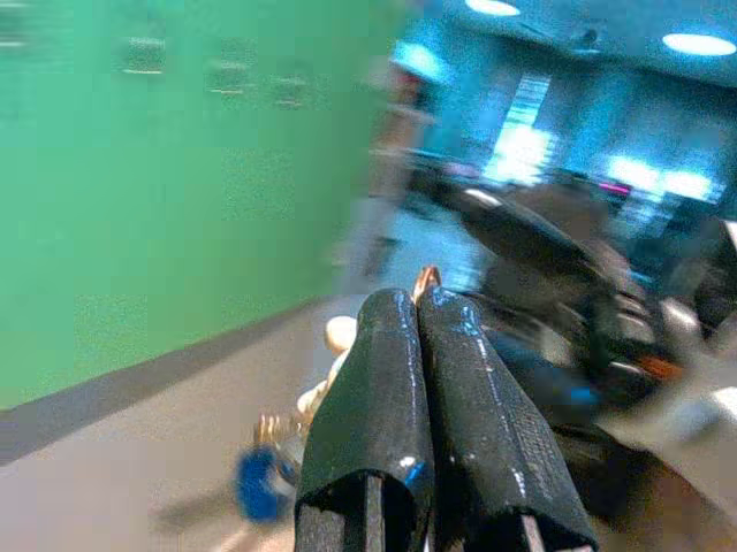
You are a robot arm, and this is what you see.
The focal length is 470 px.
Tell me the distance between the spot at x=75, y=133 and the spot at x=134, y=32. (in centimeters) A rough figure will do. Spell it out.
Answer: nine centimetres
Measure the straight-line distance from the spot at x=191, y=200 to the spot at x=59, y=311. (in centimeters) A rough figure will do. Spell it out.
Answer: fifteen centimetres
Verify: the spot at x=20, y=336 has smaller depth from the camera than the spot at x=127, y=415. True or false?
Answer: true
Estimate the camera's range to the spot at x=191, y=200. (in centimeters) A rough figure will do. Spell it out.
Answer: forty-six centimetres
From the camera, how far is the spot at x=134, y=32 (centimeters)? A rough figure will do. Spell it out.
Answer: thirty-five centimetres
